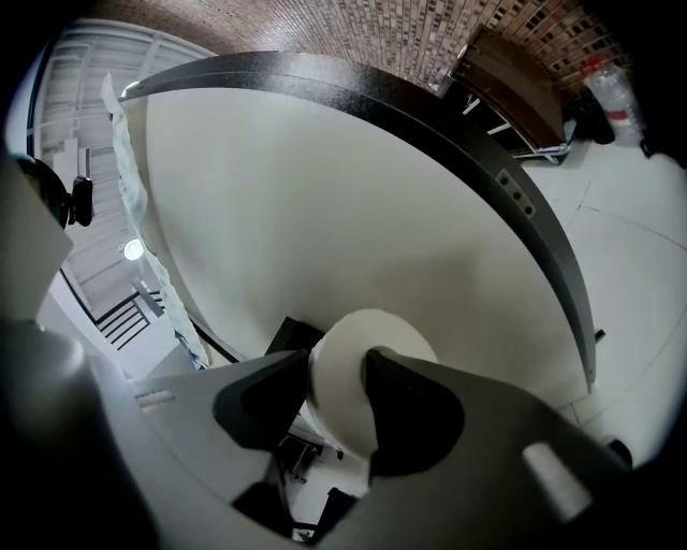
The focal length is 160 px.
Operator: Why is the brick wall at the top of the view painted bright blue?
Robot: It is not blue; it is brownish.
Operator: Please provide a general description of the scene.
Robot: A gripper with dark-tipped fingers holds a white, rounded object in front of a broad pale surface with a dark edge. The wide-angle view also shows brown brickwork, a light floor and a bright ceiling area with a lit lamp. A clear bottle with a red top stands near the upper right.
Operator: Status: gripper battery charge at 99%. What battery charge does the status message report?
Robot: 99%
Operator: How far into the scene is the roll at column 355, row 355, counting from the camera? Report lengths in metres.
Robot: It's roughly 0.087 meters from the lens.
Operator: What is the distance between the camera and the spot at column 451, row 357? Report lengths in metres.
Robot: 0.161 meters.
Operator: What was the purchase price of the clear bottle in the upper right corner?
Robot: The photo cannot show its price.
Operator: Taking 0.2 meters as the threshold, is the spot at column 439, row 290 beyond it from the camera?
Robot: no
